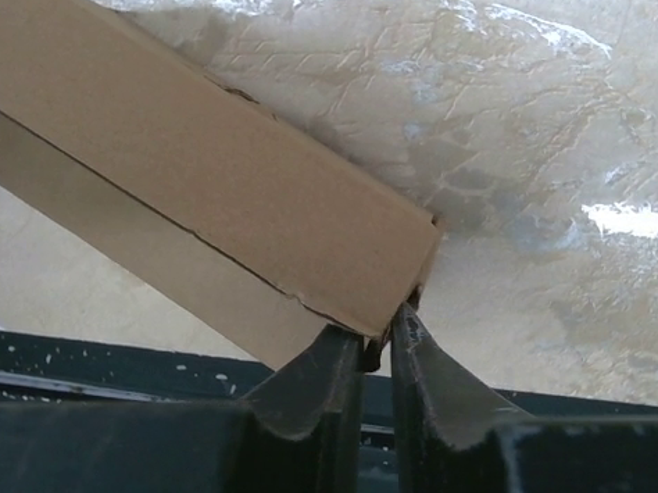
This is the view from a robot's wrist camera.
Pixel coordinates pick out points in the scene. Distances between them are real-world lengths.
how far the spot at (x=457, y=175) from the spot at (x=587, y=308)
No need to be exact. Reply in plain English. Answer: Looks like 8cm.
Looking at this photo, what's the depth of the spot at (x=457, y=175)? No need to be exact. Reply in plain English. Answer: Estimated at 24cm.
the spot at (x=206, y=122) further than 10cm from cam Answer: yes
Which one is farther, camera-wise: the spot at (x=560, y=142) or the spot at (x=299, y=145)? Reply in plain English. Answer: I think the spot at (x=560, y=142).
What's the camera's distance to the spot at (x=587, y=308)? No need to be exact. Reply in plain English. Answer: Its depth is about 24cm.
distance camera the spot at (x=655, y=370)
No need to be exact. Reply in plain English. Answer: Looks like 24cm.
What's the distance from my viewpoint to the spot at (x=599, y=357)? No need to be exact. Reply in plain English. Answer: Estimated at 24cm.
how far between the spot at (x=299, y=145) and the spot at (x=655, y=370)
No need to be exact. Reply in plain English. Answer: About 20cm apart.
